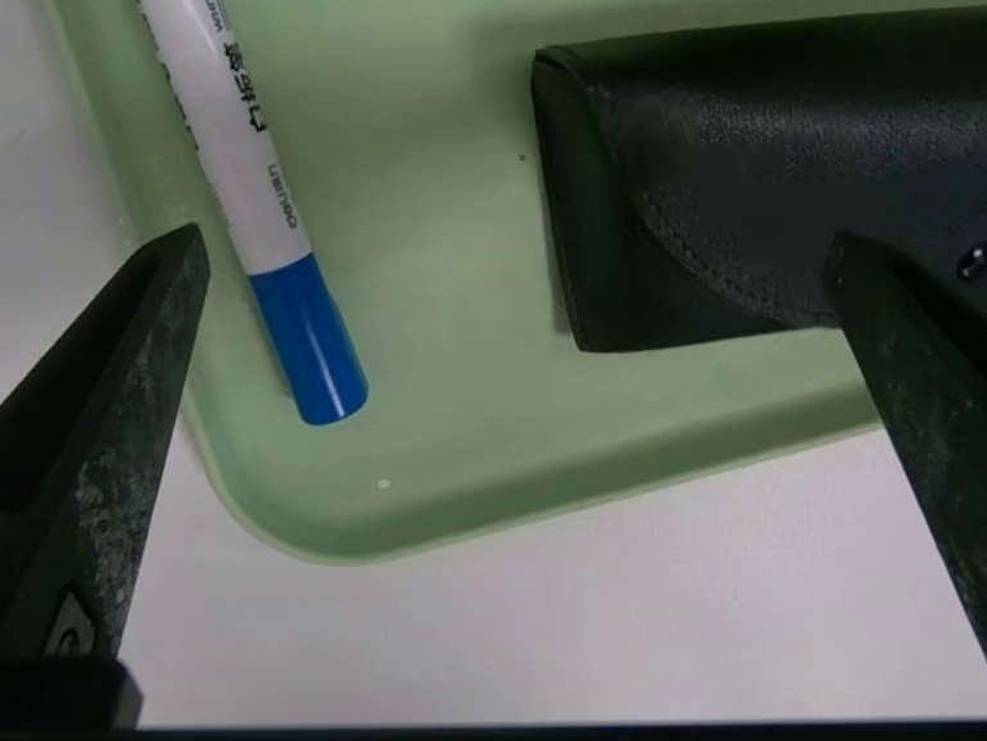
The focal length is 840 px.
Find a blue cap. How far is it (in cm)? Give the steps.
Pixel: (294, 301)
Edges: (282, 269), (341, 419)
Size in the image = sqrt((341 - 282)**2 + (419 - 269)**2) = 161 px
Real size ~ 3.7 cm
Depth = focal length * real size / size in the image = 840 * 3.7 / 161 = 19.3 cm
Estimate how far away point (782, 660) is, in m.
0.246
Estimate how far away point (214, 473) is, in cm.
19.7
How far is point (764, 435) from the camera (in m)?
0.217
